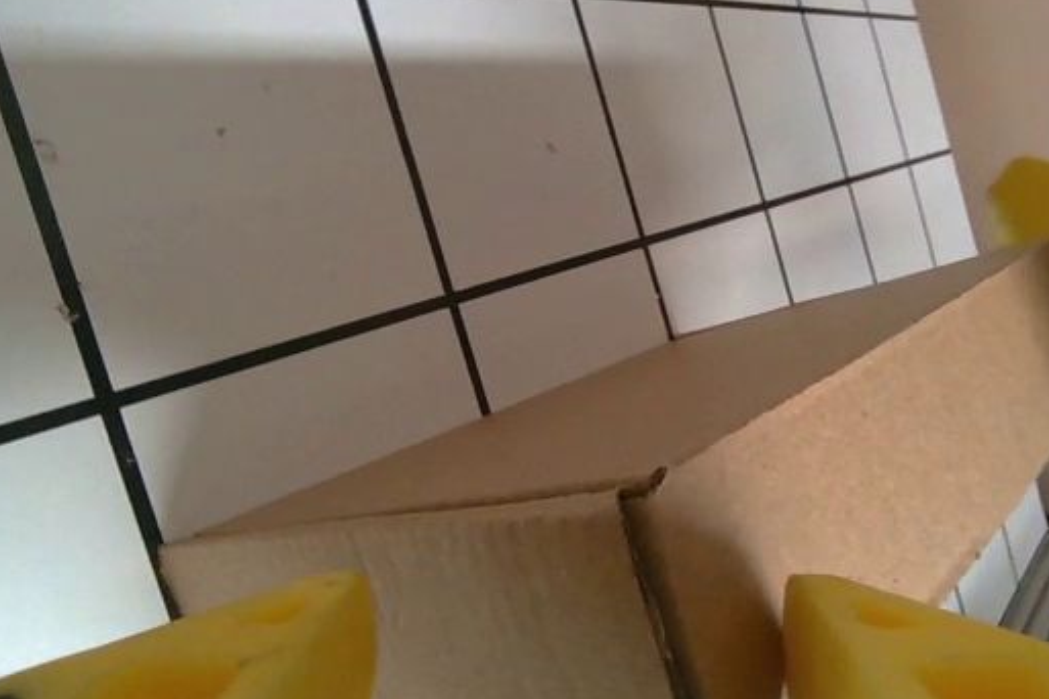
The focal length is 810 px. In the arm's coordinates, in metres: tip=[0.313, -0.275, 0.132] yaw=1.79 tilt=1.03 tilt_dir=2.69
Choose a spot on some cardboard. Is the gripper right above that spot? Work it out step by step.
Cardboard: at (577, 558)
Going straight down, the gripper lands at: (200, 583)
Gap right in the picture ≈ 0.004 m
Gap up in the picture ≈ 0.006 m
Picture right, in the arm's axes = (cos(yaw), sin(yaw)) = (cos(1.79), sin(1.79)) = (-0.217, 0.976)
Picture up, in the arm's axes = (-sin(yaw), cos(yaw)) = (-0.976, -0.217)
Move = gap right × picture right + gap up × picture up = 0.004 × (-0.217, 0.976) + 0.006 × (-0.976, -0.217) = (-0.007, 0.003) m
Target = tip + move = (0.313, -0.275) + (-0.007, 0.003) = (0.306, -0.272) m
Length of the move = √((-0.007)² + 0.003²) = 0.008 m
Lined up (within 0.02 m)? 0.008 < 0.02, so yes
